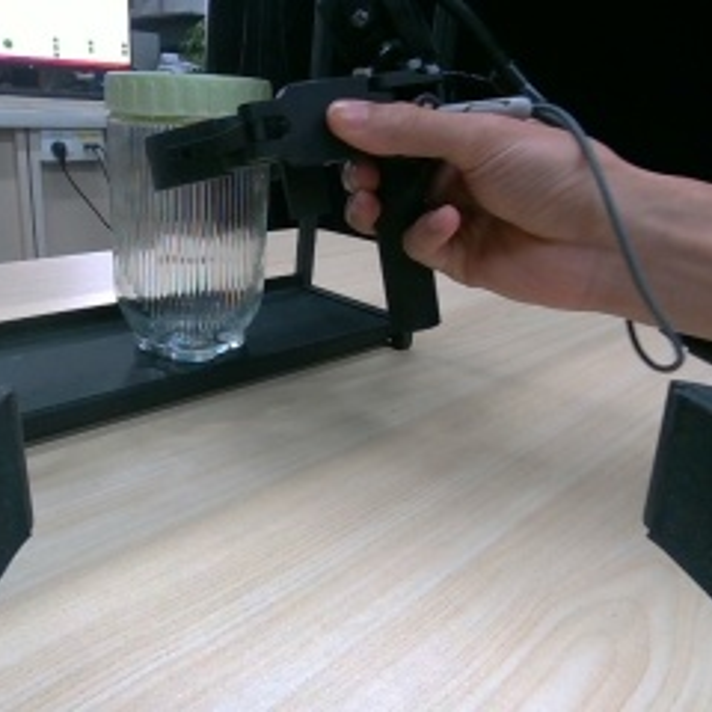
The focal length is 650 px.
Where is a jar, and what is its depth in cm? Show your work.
Position in the image: (191, 229)
Edges: (111, 216), (265, 216)
Size in the image = 265 - 111 = 154 px
Actual size ≈ 7.5 cm
Distance = focal length × actual size / size in the image = 650 × 7.5 / 154 = 31.7 cm
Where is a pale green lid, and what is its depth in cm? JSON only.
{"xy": [146, 96], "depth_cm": 27.8}
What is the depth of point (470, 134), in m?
0.24
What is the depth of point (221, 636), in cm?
18.7
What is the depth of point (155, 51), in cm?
212.6
